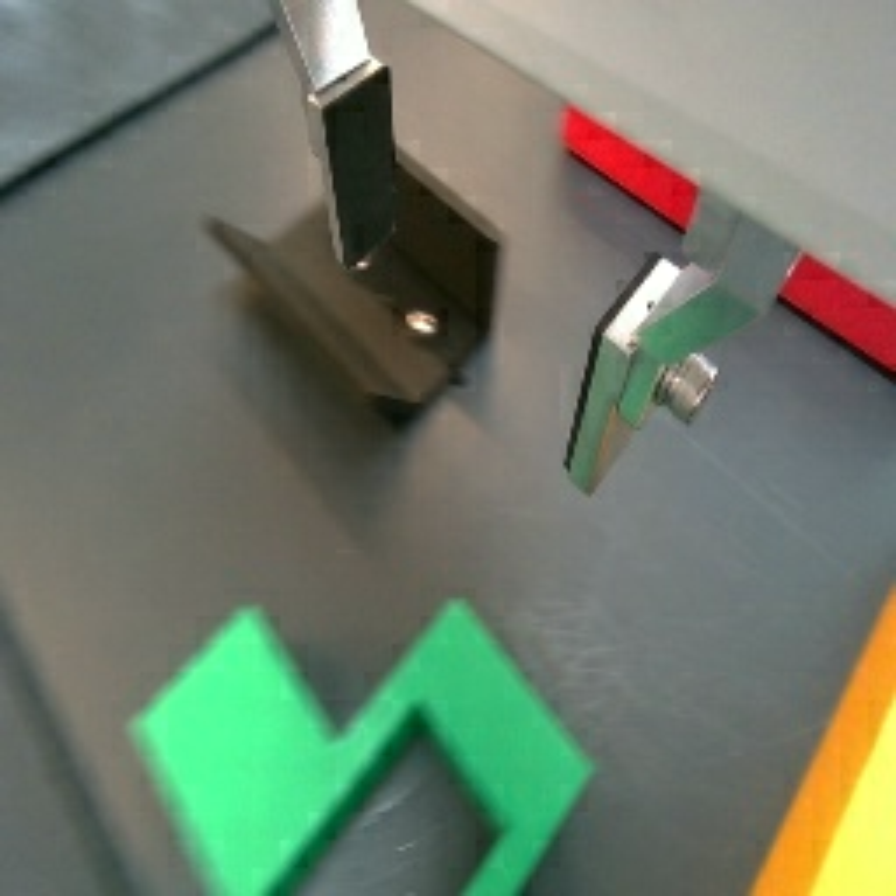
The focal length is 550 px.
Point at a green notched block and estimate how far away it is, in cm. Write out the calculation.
Location: (250, 771)
Edges: (141, 749), (579, 749)
Size in the image = 579 - 141 = 438 px
Physical size ≈ 14.1 cm
Depth = focal length * physical size / size in the image = 550 * 14.1 / 438 = 17.7 cm
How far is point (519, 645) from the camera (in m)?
0.219
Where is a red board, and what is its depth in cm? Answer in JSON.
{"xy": [834, 302], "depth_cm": 27.7}
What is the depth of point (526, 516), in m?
0.243
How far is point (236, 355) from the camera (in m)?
0.280
